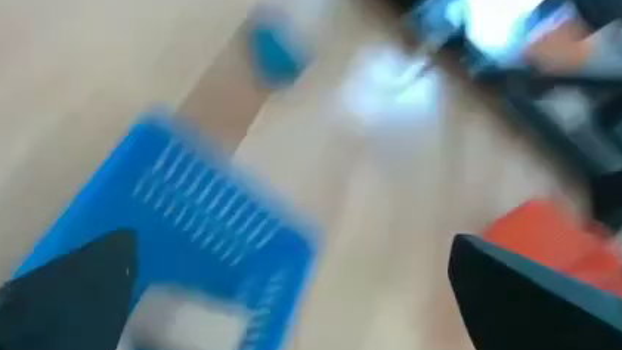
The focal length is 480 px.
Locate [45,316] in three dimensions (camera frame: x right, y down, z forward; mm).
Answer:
(-38, 20, 64)

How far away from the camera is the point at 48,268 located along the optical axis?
0.254 ft

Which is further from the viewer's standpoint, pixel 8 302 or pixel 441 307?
pixel 441 307

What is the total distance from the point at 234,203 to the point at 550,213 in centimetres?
33.5

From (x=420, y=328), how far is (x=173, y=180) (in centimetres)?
23.4

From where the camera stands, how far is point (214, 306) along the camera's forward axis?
24.4 cm

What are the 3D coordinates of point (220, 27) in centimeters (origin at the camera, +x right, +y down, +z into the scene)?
(-7.2, -11.7, 37.1)

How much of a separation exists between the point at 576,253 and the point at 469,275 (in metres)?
0.47

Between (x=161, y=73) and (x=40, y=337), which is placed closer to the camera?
(x=40, y=337)

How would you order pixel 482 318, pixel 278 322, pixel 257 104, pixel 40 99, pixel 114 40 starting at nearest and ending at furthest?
pixel 482 318, pixel 278 322, pixel 40 99, pixel 114 40, pixel 257 104

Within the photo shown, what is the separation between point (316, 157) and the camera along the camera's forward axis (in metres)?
0.39

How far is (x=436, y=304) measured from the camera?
1.335ft

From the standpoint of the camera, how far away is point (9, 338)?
2.21 inches

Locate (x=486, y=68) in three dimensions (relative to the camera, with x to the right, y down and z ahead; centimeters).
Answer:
(20.2, -12.4, 58.3)

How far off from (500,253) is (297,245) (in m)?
0.17

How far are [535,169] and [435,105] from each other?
17.9 cm

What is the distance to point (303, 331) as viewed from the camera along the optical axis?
1.033 ft

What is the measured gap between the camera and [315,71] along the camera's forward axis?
0.42 m

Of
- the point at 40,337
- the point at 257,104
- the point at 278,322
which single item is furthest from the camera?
the point at 257,104

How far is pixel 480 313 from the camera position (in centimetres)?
9.8

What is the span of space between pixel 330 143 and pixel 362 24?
16.8 centimetres

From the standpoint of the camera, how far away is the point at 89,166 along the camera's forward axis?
0.865 feet

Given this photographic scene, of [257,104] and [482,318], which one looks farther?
[257,104]
